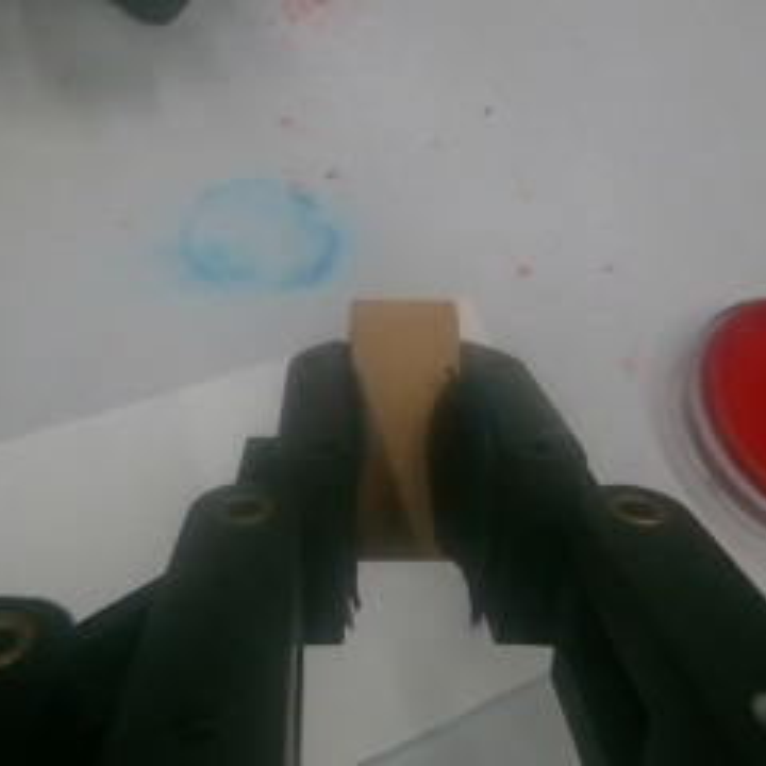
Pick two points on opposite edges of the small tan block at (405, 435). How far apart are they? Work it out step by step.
Real span ≈ 3.6 cm
Endpoints: (405, 301), (405, 556)
Apparent span = 556 - 301 = 255 px
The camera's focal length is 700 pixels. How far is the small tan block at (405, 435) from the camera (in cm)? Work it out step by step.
Distance from the camera = focal length × real span / apparent span = 700 × 3.6 / 255 = 9.9 cm
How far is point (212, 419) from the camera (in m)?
0.188
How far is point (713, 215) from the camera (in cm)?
24.7
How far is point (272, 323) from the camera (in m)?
0.204
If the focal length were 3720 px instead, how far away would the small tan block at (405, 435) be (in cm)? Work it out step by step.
Distance from the camera = focal length × real span / apparent span = 3720 × 3.6 / 255 = 52.5 cm
